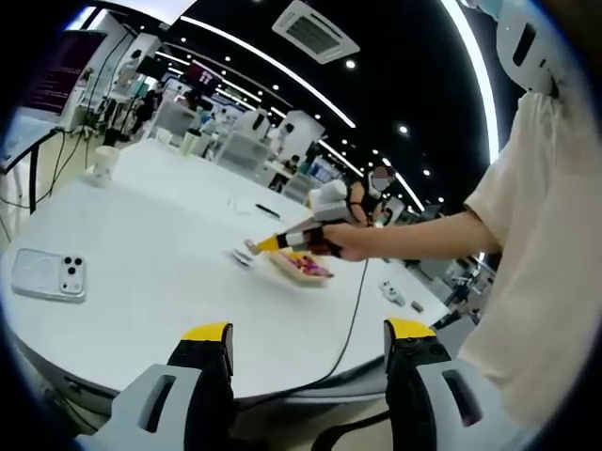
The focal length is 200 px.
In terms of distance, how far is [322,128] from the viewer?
4918 mm

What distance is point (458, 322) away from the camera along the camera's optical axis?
38.4 centimetres

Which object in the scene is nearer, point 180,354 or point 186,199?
point 180,354

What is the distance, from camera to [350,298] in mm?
578

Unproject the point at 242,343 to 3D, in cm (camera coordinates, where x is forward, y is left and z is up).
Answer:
(24.4, 9.0, -16.4)

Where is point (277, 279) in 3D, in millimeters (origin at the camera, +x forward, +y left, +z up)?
(452, 63, -116)

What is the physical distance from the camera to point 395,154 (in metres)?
4.408

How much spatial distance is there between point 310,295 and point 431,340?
0.417 m

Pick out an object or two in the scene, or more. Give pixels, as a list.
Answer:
- phone [47, 273]

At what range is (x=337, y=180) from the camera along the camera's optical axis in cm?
36.7

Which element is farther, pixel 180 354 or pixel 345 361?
pixel 345 361

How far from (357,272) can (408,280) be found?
2.787 ft

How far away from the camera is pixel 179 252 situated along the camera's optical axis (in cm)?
32.0

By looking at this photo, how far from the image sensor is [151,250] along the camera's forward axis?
10.76 inches

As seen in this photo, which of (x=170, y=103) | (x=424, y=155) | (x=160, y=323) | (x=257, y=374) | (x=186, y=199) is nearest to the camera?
(x=160, y=323)

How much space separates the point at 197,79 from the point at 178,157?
213.7cm

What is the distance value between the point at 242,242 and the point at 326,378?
37.5cm

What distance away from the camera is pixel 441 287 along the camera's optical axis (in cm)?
411.3
